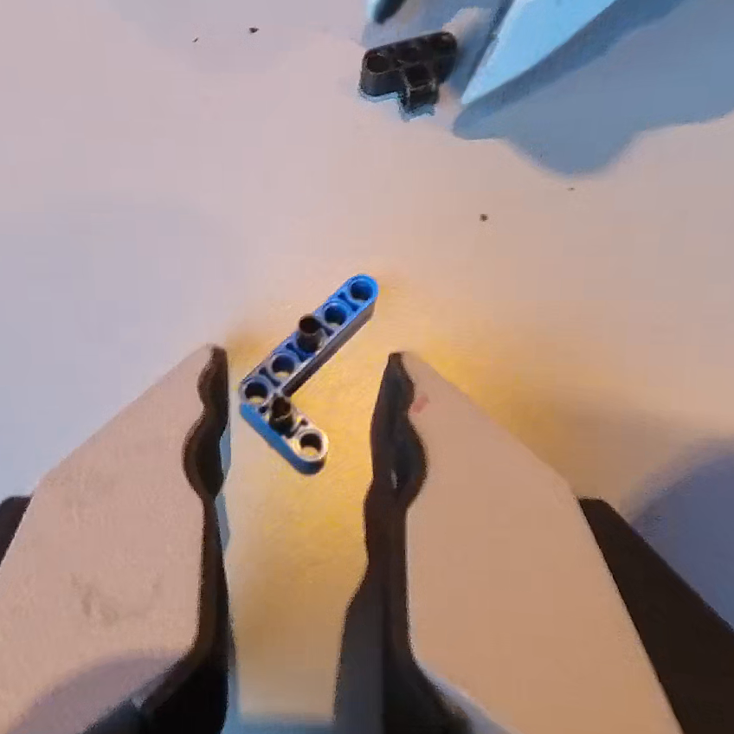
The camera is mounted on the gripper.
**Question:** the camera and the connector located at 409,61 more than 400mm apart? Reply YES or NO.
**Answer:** NO.

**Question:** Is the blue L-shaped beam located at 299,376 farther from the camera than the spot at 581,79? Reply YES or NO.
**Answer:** NO.

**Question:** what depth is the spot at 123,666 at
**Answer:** 67mm.

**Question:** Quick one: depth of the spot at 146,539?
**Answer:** 83mm.

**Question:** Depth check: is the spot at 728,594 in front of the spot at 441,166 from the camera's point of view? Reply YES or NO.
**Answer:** YES.

